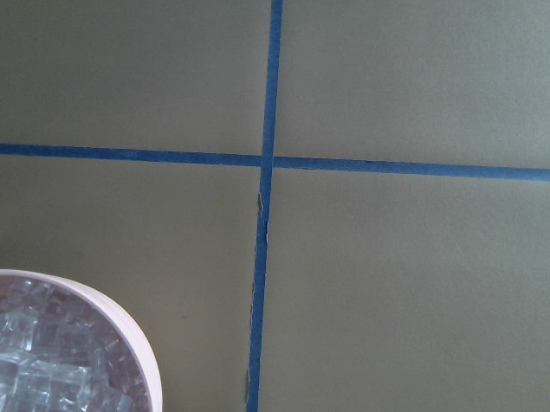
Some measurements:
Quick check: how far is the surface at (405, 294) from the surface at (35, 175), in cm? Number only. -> 34.3
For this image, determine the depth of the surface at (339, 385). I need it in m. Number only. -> 0.341
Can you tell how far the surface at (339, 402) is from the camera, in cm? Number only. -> 34.0
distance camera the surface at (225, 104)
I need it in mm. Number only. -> 358
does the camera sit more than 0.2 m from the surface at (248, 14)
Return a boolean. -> true
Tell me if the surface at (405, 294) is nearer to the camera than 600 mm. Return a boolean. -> true
